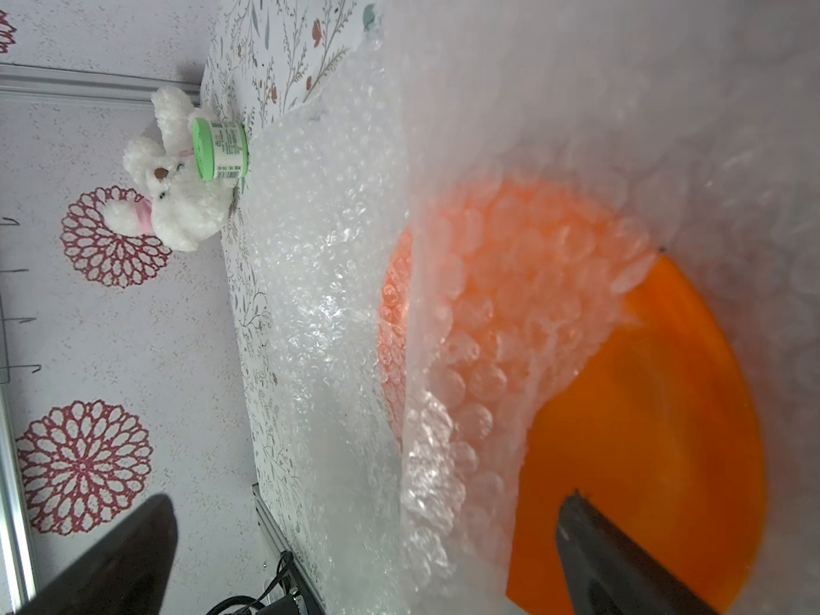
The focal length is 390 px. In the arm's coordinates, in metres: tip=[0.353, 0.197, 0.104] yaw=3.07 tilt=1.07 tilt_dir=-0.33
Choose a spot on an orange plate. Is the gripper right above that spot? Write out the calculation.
Orange plate: at (645, 437)
Where the gripper would land: (593, 421)
Gap right in the image ≈ 0.021 m
Gap up in the image ≈ 0.011 m (as if seen from straight overhead; perspective puts the point's pixel below the landing spot)
Image right, in the arm's axes = (cos(yaw), sin(yaw)) = (cos(3.07), sin(3.07)) = (-0.997, 0.072)
Image up, in the arm's axes = (-sin(yaw), cos(yaw)) = (-0.072, -0.997)
Move = gap right × image right + gap up × image up = 0.021 × (-0.997, 0.072) + 0.011 × (-0.072, -0.997) = (-0.022, -0.009) m
Goal = tip + move = (0.353, 0.197) + (-0.022, -0.009) = (0.331, 0.188) m
Length of the move = √((-0.022)² + (-0.009)²) = 0.024 m
Lined up (within 0.02 m)? 0.024 ≥ 0.02, so no
